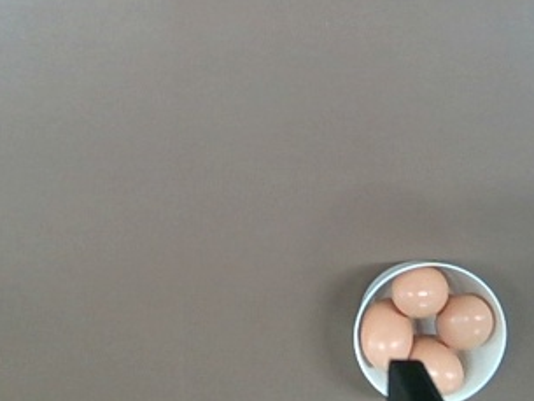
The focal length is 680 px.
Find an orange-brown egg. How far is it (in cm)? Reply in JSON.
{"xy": [447, 370], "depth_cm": 50.8}
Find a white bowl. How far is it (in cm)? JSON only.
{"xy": [482, 361], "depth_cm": 52.4}
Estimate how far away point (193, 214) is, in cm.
56.1
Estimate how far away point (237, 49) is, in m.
0.548
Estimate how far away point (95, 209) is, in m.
0.563
